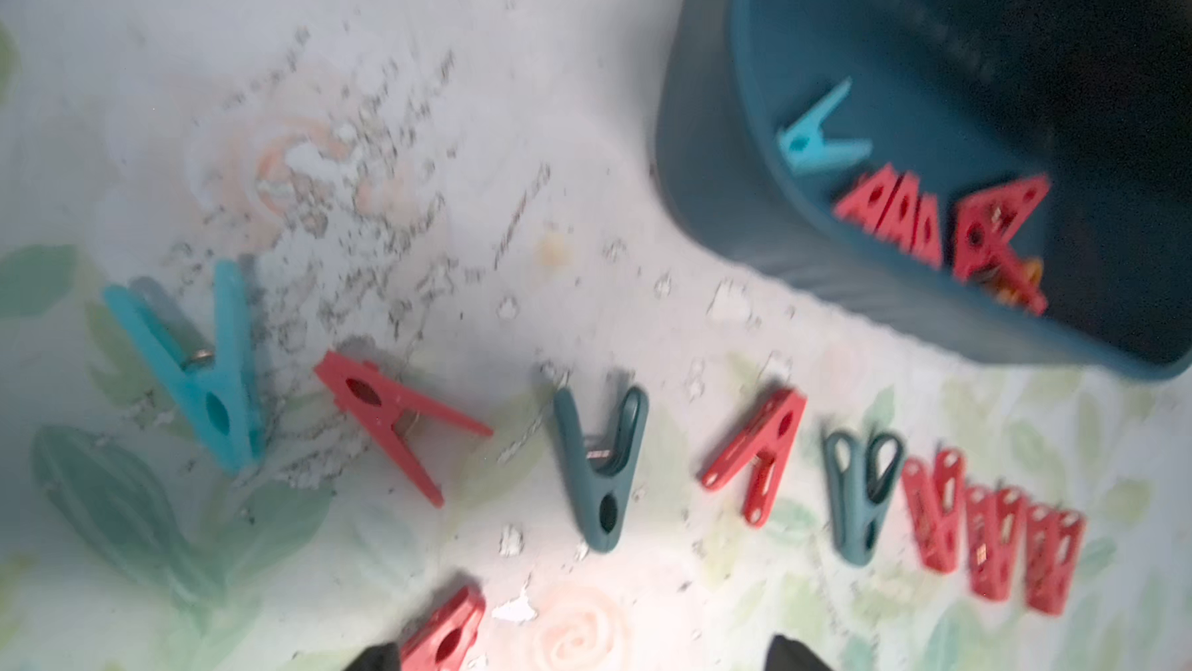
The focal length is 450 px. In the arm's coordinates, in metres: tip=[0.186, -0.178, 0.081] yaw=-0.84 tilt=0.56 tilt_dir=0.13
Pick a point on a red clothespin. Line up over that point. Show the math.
Red clothespin: at (371, 395)
Spot straight below the gripper: (516, 536)
Error right in the image ≈ -0.047 m
Error up in the image ≈ 0.048 m
Image right, in the arm's axes = (cos(yaw), sin(yaw)) = (cos(-0.84), sin(-0.84)) = (0.667, -0.745)
Image up, in the arm's axes = (-sin(yaw), cos(yaw)) = (0.745, 0.667)
Move = error right × image right + error up × image up = -0.047 × (0.667, -0.745) + 0.048 × (0.745, 0.667) = (0.004, 0.067) m
Target = tip + move = (0.186, -0.178) + (0.004, 0.067) = (0.190, -0.111) m
Distance to move = √(0.004² + 0.067²) = 0.067 m
Lined up to begin with (within 0.02 m)? 0.067 ≥ 0.02, so no
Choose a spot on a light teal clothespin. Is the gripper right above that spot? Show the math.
Light teal clothespin: at (206, 379)
Spot straight below the gripper: (516, 536)
Error right in the image ≈ -0.089 m
Error up in the image ≈ 0.053 m
Image right, in the arm's axes = (cos(yaw), sin(yaw)) = (cos(-0.84), sin(-0.84)) = (0.667, -0.745)
Image up, in the arm's axes = (-sin(yaw), cos(yaw)) = (0.745, 0.667)
Move = error right × image right + error up × image up = -0.089 × (0.667, -0.745) + 0.053 × (0.745, 0.667) = (-0.020, 0.102) m
Target = tip + move = (0.186, -0.178) + (-0.020, 0.102) = (0.166, -0.076) m
Distance to move = √((-0.020)² + 0.102²) = 0.104 m
Lined up (within 0.02 m)? 0.104 ≥ 0.02, so no
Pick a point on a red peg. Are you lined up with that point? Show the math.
Red peg: at (1055, 526)
Spot straight below the gripper: (516, 536)
Error right in the image ≈ 0.296 m
Error up in the image ≈ -0.022 m (measured parallel to the ground, though from here the point appears above the landing spot)
Image right, in the arm's axes = (cos(yaw), sin(yaw)) = (cos(-0.84), sin(-0.84)) = (0.667, -0.745)
Image up, in the arm's axes = (-sin(yaw), cos(yaw)) = (0.745, 0.667)
Move = error right × image right + error up × image up = 0.296 × (0.667, -0.745) + (-0.022) × (0.745, 0.667) = (0.181, -0.235) m
Target = tip + move = (0.186, -0.178) + (0.181, -0.235) = (0.367, -0.413) m
Distance to move = √(0.181² + (-0.235)²) = 0.297 m
Lined up (within 0.02 m)? 0.297 ≥ 0.02, so no
